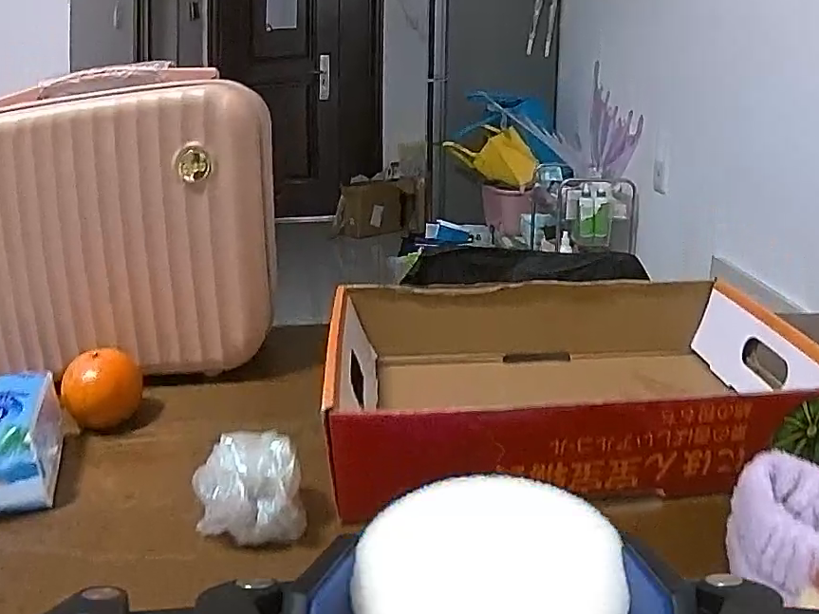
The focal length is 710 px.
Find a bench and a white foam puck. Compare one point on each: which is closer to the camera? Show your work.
Bench: pixel (23, 597), depth ≈ 30.0 cm
White foam puck: pixel (493, 602), depth ≈ 11.9 cm
Depths: 11.9 < 30.0
Closer to the camera: white foam puck
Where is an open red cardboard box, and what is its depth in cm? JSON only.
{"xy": [592, 464], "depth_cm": 39.2}
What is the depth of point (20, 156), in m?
0.434
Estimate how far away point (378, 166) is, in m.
4.679
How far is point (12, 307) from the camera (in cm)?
47.9
